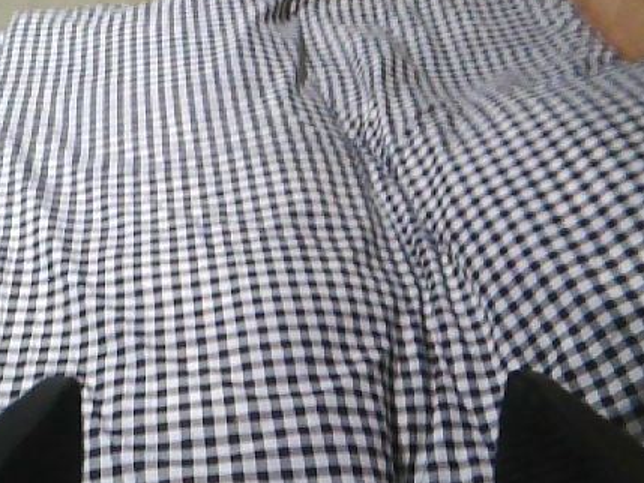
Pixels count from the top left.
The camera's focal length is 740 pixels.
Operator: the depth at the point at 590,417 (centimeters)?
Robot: Looks like 10.2cm.
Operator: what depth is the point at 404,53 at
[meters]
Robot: 1.249m or so.
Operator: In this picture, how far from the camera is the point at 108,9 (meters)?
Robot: Estimated at 1.309m.
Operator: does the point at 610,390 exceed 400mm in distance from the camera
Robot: Yes.
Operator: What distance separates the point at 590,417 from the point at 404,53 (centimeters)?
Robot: Close to 120.1cm.
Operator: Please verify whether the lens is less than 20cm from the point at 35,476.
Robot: Yes.
